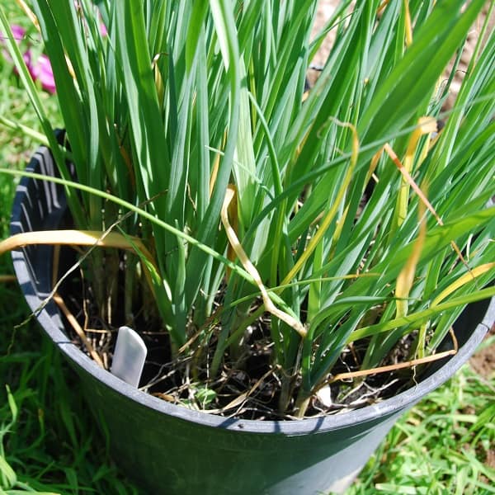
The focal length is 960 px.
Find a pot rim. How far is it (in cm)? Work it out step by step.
Location: (256, 426)
Opposite edges: (52, 340), (441, 383)
Apparent span = √((441 - 52)² + (383 - 340)²) = 391 px
Actual span ≈ 22.3 cm
Depth = focal length × actual span / apparent span = 960 × 22.3 / 391 = 54.8 cm
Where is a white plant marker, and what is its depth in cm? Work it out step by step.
Location: (129, 356)
Opposite edges: (128, 327), (129, 384)
Apparent span = √((129 - 128)² + (384 - 327)²) = 57 px
Actual span ≈ 3.3 cm
Depth = focal length × actual span / apparent span = 960 × 3.3 / 57 = 55.6 cm
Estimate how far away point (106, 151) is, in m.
0.57
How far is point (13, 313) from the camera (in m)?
0.77
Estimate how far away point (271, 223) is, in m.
0.53
